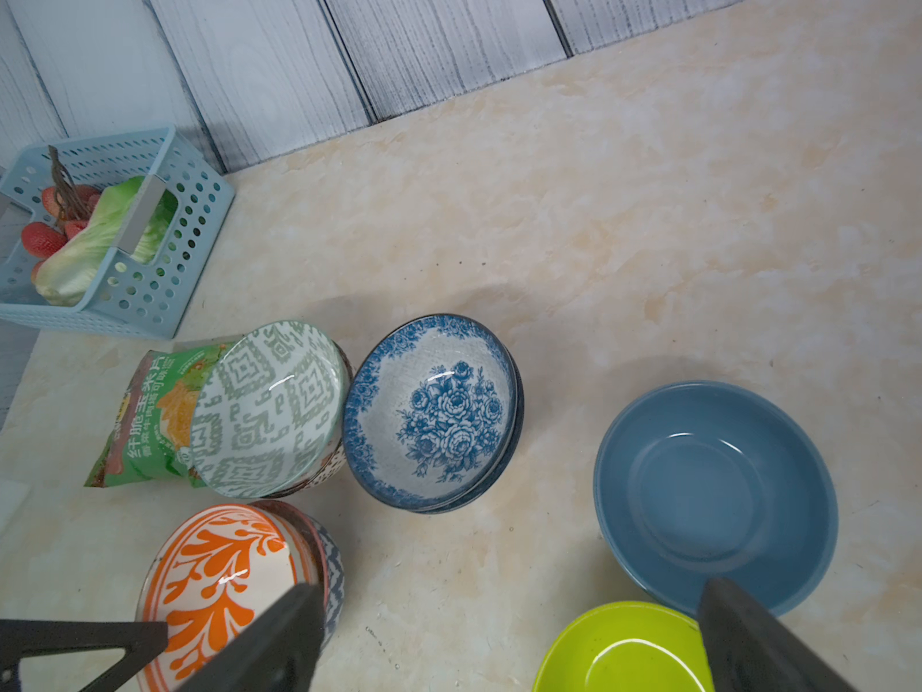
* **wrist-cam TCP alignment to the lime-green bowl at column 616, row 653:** right by 2.4 inches; down by 5.7 inches
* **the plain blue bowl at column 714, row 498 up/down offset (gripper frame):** down by 3.3 inches
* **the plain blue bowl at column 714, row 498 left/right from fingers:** right by 4.9 inches
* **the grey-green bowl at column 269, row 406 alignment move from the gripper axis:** left by 7.1 inches; down by 2.8 inches
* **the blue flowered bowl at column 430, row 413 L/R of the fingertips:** left
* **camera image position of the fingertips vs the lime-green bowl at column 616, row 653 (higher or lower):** higher
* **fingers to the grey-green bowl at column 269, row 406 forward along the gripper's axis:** 7.2 inches
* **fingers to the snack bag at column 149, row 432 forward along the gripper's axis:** 7.9 inches
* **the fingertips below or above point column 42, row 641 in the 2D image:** above
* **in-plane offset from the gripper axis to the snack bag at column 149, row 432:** left by 11.9 inches; down by 4.2 inches
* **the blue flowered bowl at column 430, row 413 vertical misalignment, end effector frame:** down by 2.6 inches
